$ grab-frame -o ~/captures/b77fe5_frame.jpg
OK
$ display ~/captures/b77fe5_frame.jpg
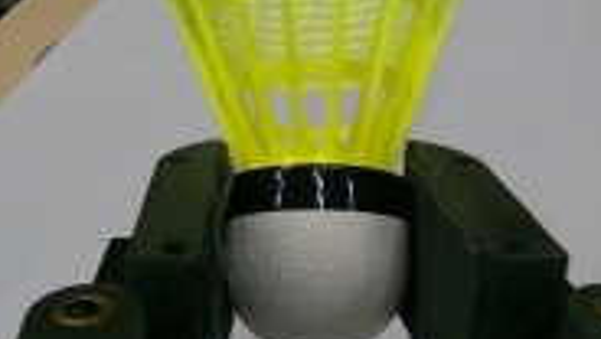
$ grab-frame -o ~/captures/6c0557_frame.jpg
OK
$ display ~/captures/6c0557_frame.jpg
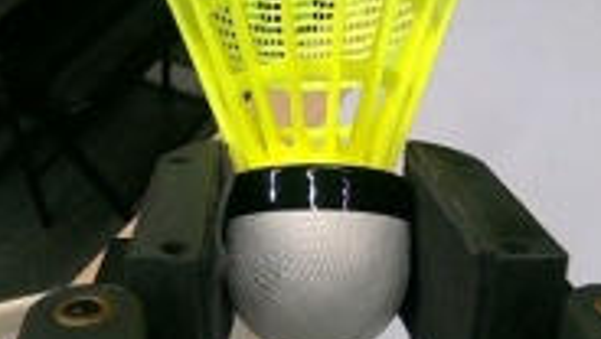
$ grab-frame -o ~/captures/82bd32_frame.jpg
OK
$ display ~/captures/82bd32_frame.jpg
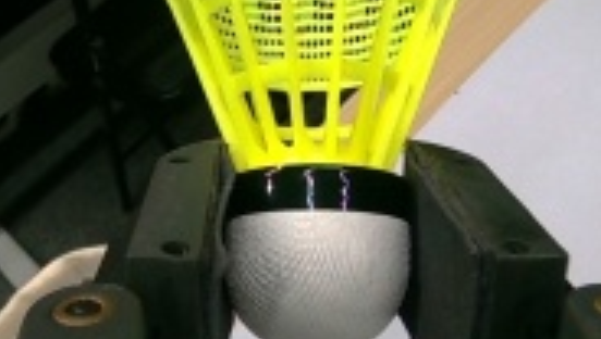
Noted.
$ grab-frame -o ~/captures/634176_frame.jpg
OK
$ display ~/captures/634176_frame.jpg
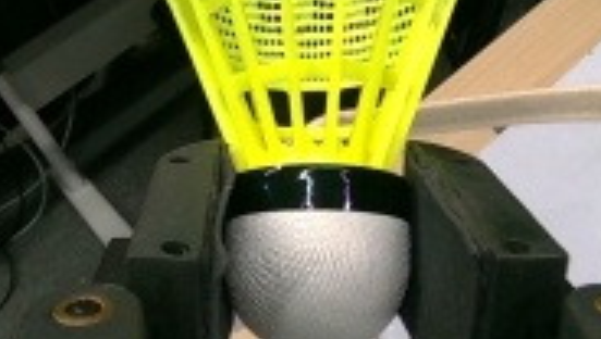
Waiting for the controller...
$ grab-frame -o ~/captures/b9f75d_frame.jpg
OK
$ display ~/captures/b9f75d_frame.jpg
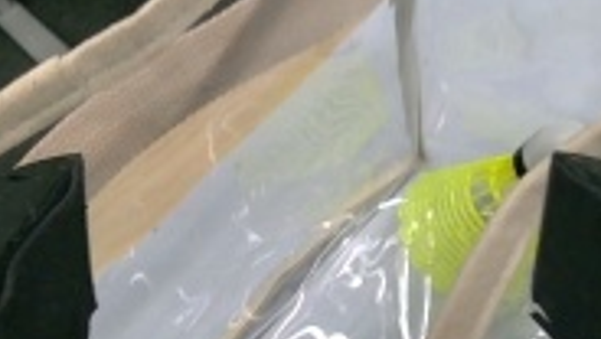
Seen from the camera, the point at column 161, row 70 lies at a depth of 21.5 centimetres.
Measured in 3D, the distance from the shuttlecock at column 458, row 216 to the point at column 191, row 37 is 17.1 centimetres.
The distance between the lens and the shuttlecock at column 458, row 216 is 33.2 centimetres.
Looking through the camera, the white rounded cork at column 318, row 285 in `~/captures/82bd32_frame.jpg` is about 8.5 centimetres away.
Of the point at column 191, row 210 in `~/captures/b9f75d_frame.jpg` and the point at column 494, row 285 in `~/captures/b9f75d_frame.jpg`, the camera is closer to the point at column 494, row 285 in `~/captures/b9f75d_frame.jpg`.
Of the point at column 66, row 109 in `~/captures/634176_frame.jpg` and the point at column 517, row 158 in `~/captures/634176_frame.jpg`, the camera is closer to the point at column 517, row 158 in `~/captures/634176_frame.jpg`.
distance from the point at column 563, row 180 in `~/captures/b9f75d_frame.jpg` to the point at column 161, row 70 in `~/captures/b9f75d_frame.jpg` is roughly 14.4 centimetres
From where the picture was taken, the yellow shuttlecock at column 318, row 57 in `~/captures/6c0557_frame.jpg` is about 8.4 centimetres away.
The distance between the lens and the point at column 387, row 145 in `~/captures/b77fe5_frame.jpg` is 8.9 centimetres.
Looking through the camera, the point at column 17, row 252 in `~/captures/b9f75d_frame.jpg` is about 7.8 centimetres away.
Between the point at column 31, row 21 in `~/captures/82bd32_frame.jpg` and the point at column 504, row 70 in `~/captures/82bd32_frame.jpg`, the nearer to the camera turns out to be the point at column 504, row 70 in `~/captures/82bd32_frame.jpg`.
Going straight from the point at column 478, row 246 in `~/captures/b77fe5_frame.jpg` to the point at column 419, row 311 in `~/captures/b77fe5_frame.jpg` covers 1.9 centimetres.
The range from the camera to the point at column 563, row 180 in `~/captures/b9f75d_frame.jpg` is 9.9 centimetres.
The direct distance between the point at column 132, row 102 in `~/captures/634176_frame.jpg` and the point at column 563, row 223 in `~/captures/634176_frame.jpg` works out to 168.7 centimetres.
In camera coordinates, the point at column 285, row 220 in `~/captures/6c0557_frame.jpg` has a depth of 8.7 centimetres.
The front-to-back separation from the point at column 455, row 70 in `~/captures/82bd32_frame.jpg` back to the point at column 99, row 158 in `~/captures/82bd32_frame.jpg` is 120.9 centimetres.
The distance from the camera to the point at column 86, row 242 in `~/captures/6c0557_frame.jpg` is 143.3 centimetres.
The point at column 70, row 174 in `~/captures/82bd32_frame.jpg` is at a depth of 175.1 centimetres.
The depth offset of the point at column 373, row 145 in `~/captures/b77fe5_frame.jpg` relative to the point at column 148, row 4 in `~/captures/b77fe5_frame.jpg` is -29.6 centimetres.
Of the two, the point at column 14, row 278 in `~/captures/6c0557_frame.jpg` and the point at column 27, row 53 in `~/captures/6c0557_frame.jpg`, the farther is the point at column 14, row 278 in `~/captures/6c0557_frame.jpg`.
